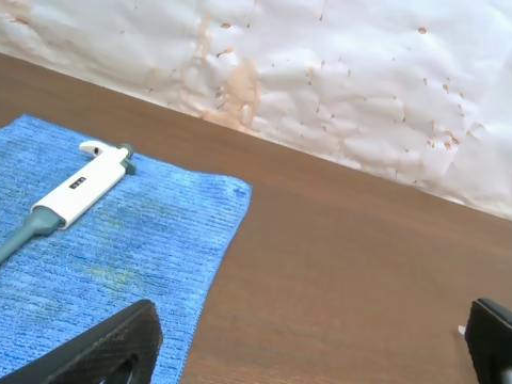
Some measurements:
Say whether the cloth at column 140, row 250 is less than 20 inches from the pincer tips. yes
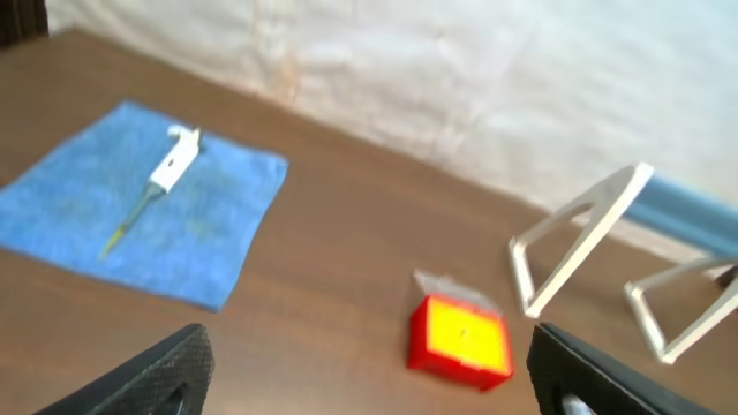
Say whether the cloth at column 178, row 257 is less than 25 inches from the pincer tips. yes
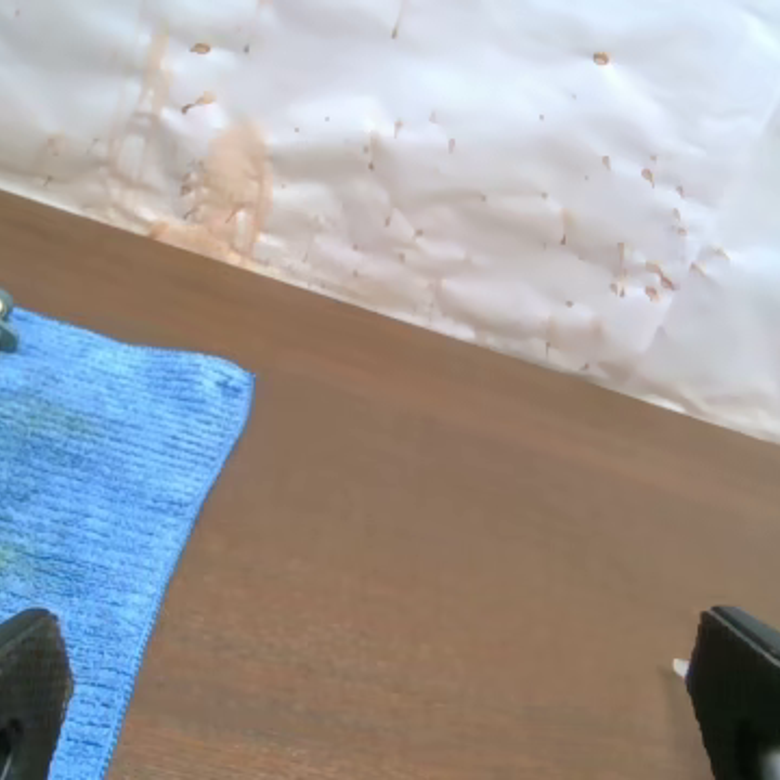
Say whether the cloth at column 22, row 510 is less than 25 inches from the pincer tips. yes
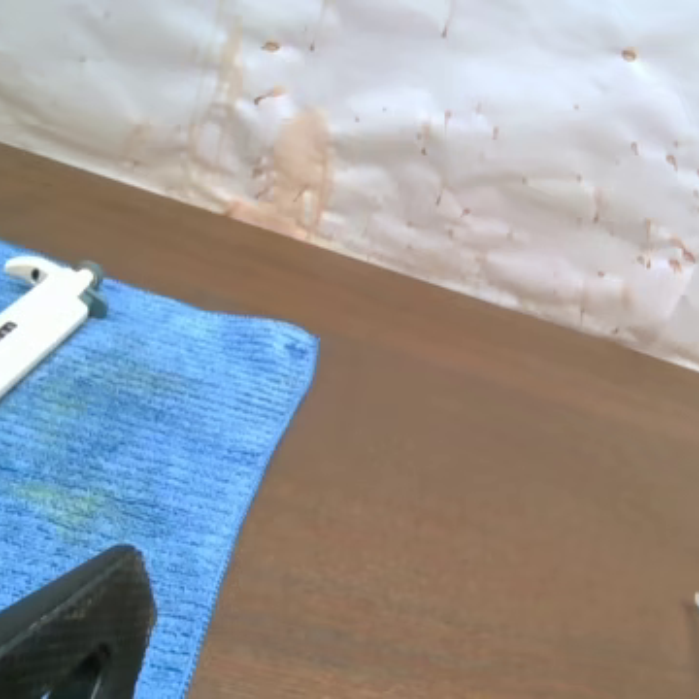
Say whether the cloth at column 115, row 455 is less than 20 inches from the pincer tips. yes
